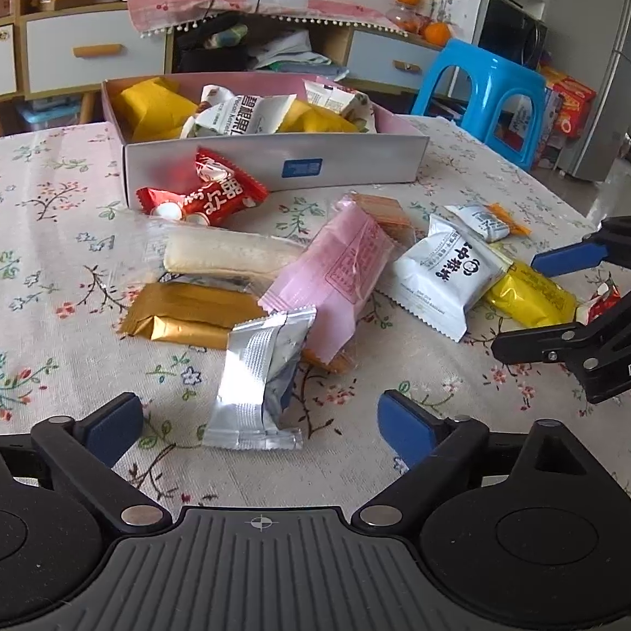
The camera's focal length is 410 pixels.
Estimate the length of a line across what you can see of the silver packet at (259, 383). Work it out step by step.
Physical size ≈ 5.3 cm
Edges: (252, 450), (266, 317)
Apparent size = sqrt((266 - 252)^2 + (450 - 317)^2) = 134 px
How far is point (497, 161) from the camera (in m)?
0.461
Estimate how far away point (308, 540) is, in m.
0.054
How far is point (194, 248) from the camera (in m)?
0.198
